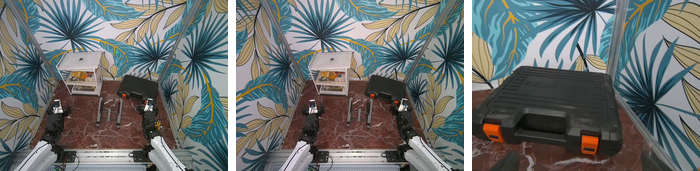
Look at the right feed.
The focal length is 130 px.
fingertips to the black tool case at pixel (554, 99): 27 centimeters.
